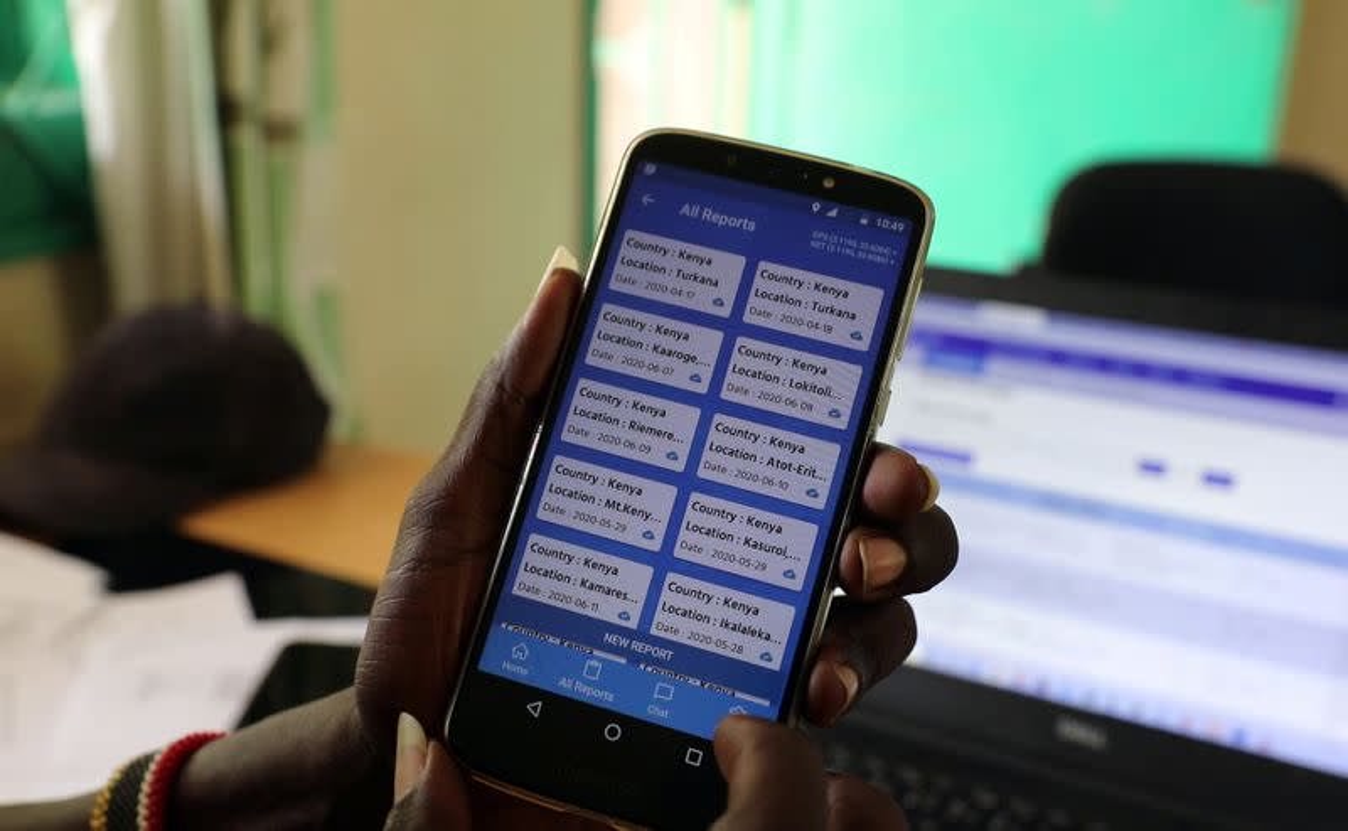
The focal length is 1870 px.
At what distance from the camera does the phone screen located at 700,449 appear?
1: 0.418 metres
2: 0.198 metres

1

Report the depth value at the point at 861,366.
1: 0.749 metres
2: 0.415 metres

2

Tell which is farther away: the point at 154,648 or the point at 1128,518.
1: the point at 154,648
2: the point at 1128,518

1

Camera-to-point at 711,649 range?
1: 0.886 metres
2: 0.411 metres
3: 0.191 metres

2

